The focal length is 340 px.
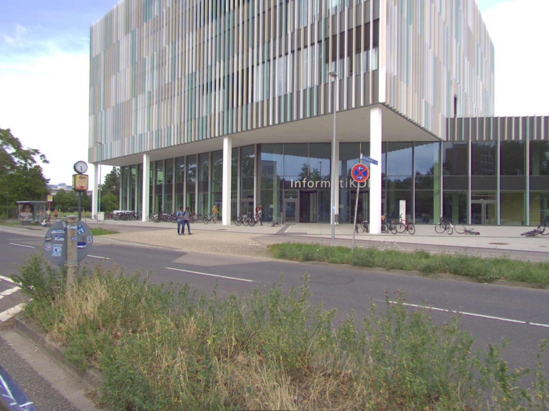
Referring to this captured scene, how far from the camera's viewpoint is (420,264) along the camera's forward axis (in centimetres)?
926

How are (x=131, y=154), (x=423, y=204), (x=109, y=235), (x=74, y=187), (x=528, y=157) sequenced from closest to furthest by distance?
1. (x=109, y=235)
2. (x=74, y=187)
3. (x=528, y=157)
4. (x=131, y=154)
5. (x=423, y=204)

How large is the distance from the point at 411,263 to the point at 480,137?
28793 mm

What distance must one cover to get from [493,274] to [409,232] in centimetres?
1579

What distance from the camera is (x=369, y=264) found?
984 cm

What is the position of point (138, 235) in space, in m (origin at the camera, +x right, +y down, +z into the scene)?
(-8.95, 1.94, 22.34)

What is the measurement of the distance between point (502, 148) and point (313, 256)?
98.0ft

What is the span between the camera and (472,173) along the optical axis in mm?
32318

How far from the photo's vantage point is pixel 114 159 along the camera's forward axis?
4533 cm

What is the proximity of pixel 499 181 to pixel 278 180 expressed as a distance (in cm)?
2043

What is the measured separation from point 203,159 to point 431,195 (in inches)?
1289

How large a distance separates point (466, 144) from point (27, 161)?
5964cm

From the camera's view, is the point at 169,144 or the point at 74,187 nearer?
the point at 74,187

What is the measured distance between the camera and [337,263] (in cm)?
1038

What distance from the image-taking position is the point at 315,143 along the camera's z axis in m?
34.0

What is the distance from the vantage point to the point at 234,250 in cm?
1400

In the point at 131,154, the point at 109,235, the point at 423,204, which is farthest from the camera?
the point at 423,204

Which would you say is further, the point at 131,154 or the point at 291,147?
the point at 131,154

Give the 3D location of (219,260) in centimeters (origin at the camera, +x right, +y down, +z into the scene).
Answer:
(-184, 181, 1143)

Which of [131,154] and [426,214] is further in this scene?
[426,214]

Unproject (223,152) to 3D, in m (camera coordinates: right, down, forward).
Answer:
(-5.68, -5.62, 37.60)

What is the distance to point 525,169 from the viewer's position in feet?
104

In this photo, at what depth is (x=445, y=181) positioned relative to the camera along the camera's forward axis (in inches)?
1284
